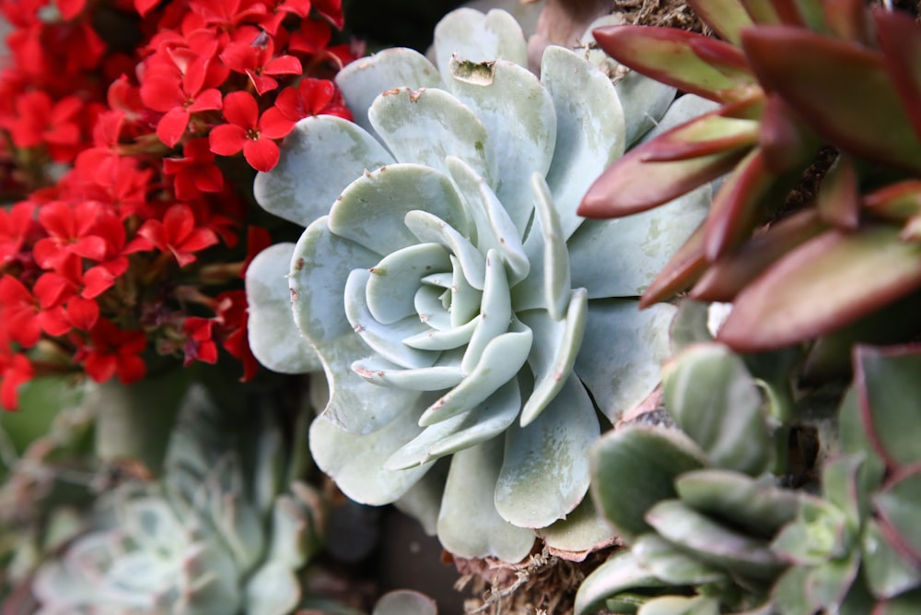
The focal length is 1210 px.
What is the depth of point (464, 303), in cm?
33.4
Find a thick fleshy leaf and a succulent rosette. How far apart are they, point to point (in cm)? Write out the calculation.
Thick fleshy leaf: pixel (336, 330), depth ~ 35.1 cm
Succulent rosette: pixel (468, 282), depth ~ 33.1 cm
Difference in the image plane ~ 4.1 cm
Depth difference = 35.1 - 33.1 = 2.0 cm
Total distance = sqrt(difference in the image plane**2 + depth difference**2) = sqrt(4.1**2 + 2.0**2) = 4.6 cm
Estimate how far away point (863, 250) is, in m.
0.266
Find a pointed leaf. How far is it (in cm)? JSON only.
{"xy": [680, 59], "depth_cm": 30.7}
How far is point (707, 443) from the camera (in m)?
0.284
